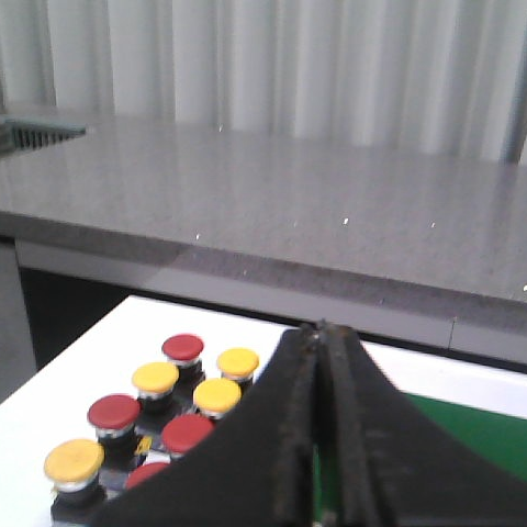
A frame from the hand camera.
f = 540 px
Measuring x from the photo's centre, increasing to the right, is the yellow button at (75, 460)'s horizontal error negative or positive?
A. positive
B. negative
B.

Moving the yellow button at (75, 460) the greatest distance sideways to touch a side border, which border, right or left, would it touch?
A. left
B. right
B.

